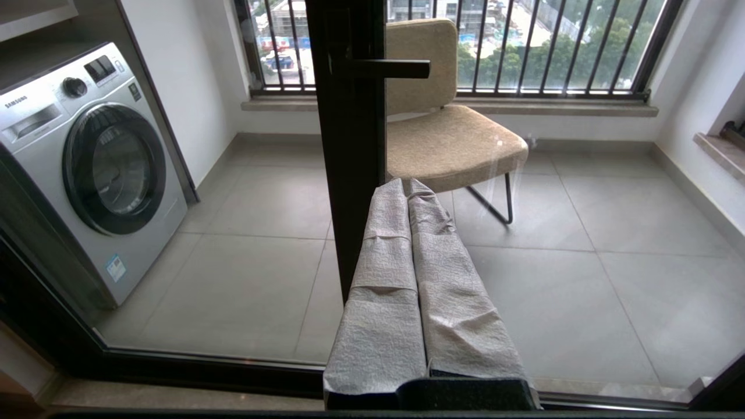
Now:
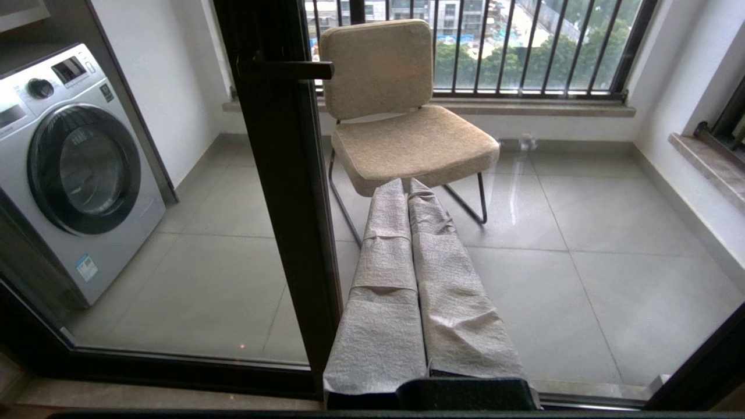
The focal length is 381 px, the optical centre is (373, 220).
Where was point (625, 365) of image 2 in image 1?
[662, 366]
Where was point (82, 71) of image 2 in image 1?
[110, 70]
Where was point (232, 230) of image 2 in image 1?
[255, 230]
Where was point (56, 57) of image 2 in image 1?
[88, 56]
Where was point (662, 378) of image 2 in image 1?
[703, 380]
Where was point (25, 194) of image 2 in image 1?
[60, 193]
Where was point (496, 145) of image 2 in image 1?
[525, 145]
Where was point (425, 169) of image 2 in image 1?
[455, 169]
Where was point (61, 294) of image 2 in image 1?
[91, 294]
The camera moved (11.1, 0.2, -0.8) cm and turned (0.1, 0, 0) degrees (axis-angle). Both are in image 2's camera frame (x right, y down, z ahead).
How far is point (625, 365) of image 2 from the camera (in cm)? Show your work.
Match in image 1: (662, 366)
Lens distortion: small
Corrected for the turn = (662, 366) rotated by (-0.1, 0, 0) degrees = (662, 367)
Shift in x = 662 − 625 = 37 px
Pixels from centre = 662 − 373 = 289 px
Depth = (focal length × move right − pixels from centre × move ahead) ÷ shift = (381 × 11.1 − 289 × (-0.8)) ÷ 37 = (4229.1 − (-231.2)) ÷ 37 = 4460.3 ÷ 37 = 120.5 cm
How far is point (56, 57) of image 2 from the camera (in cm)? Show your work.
Match in image 1: (88, 56)
Lens distortion: small
Corrected for the turn = (88, 56) rotated by (-0.1, 0, 0) degrees = (88, 57)
Shift in x = 88 − 56 = 32 px
Pixels from centre = 88 − 373 = -285 px
Depth = (focal length × move right − pixels from centre × move ahead) ÷ shift = (381 × 11.1 − (-285) × (-0.8)) ÷ 32 = (4229.1 − 228) ÷ 32 = 4001.1 ÷ 32 = 125.0 cm
